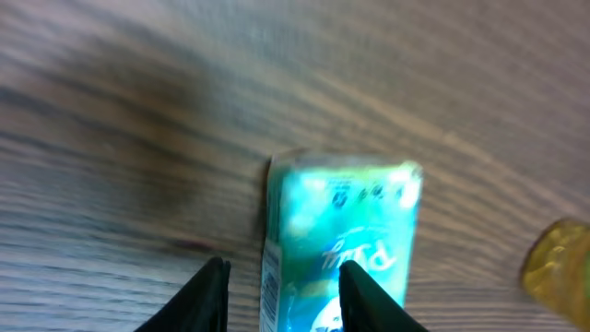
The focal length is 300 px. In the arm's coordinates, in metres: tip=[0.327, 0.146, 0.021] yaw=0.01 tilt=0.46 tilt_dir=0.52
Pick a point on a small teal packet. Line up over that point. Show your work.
Small teal packet: pixel (343, 197)
Spot straight below the gripper: (291, 274)
Error right in the picture ≈ 0.016 m
Error up in the picture ≈ 0.024 m
Picture right, in the arm's axes = (cos(yaw), sin(yaw)) = (cos(0.01), sin(0.01)) = (1.000, 0.010)
Picture up, in the arm's axes = (-sin(yaw), cos(yaw)) = (-0.010, 1.000)
Move = error right · picture right + error up · picture up = 0.016 · (1.000, 0.010) + 0.024 · (-0.010, 1.000) = (0.016, 0.024) m
New position = tip + move = (0.327, 0.146) + (0.016, 0.024) = (0.343, 0.170) m
Distance to move = √(0.016² + 0.024²) = 0.029 m
Lined up before moving (within 0.02 m)? 0.029 ≥ 0.02, so no
